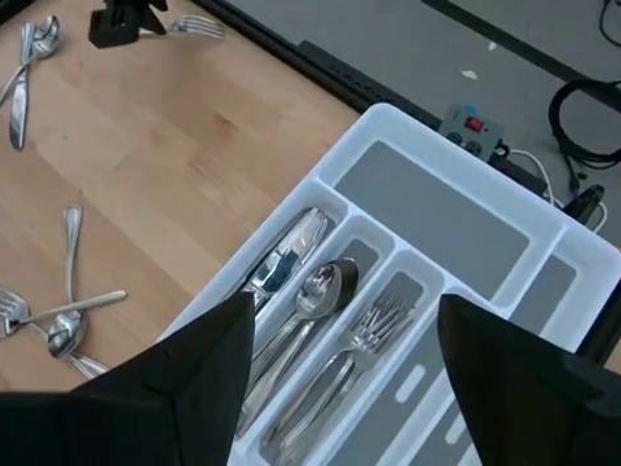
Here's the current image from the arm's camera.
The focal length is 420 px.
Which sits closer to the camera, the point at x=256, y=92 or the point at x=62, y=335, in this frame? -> the point at x=62, y=335
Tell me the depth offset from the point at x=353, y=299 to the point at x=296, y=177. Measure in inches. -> about 3.1 in
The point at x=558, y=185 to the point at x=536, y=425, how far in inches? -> about 62.8 in
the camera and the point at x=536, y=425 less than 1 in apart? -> no
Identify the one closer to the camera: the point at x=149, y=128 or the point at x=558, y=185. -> the point at x=149, y=128
